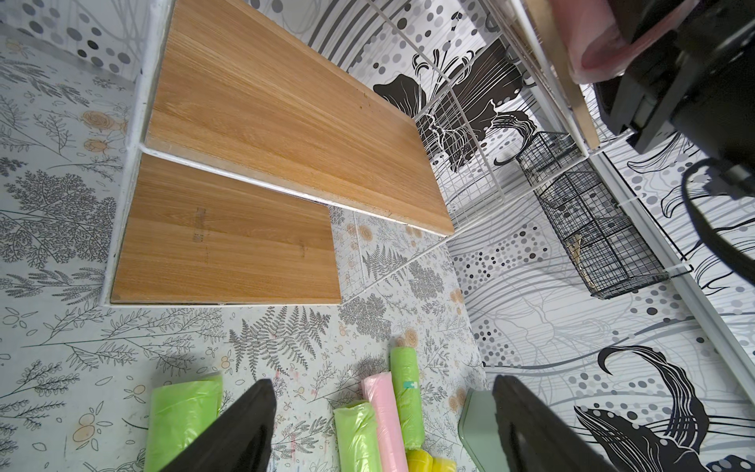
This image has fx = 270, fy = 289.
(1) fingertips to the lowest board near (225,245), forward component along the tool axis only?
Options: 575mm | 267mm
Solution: 267mm
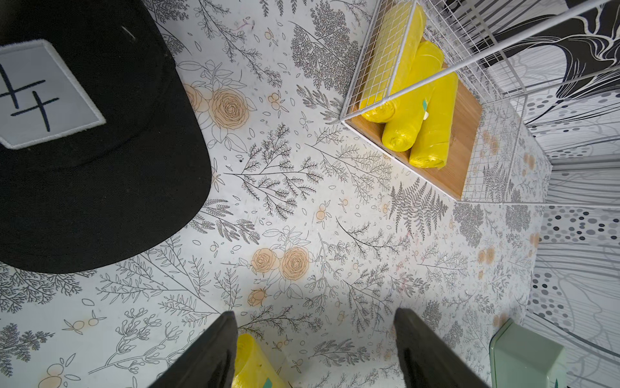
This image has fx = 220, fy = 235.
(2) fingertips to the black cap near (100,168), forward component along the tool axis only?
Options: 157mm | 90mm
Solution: 90mm
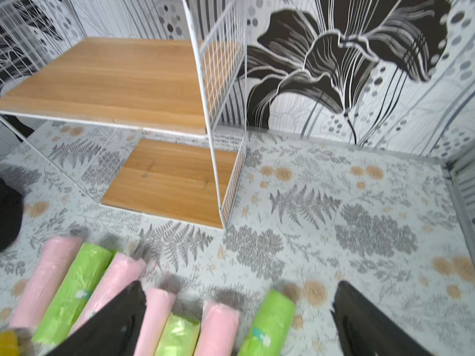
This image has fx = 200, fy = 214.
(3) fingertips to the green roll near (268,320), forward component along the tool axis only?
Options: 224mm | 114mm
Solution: 114mm
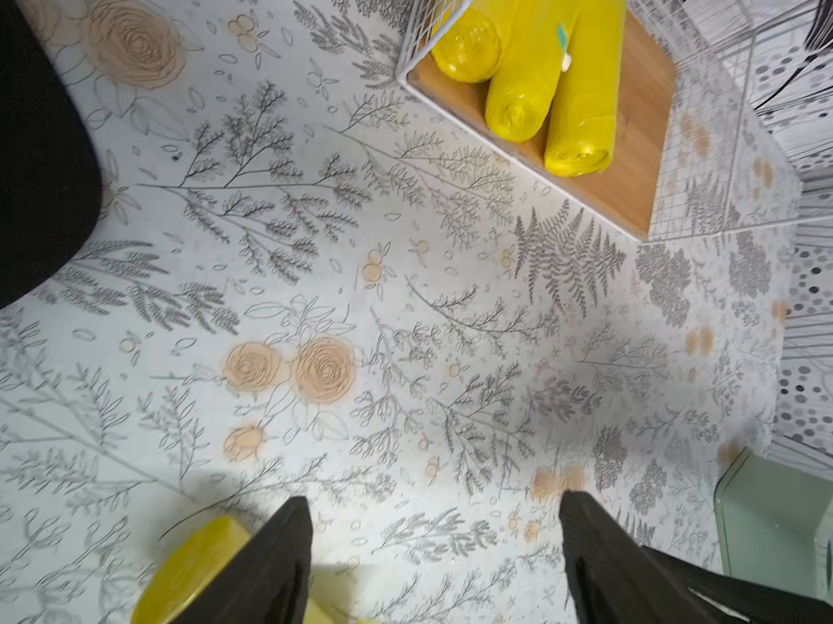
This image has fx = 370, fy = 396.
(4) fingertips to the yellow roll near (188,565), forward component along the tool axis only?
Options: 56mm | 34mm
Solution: 34mm
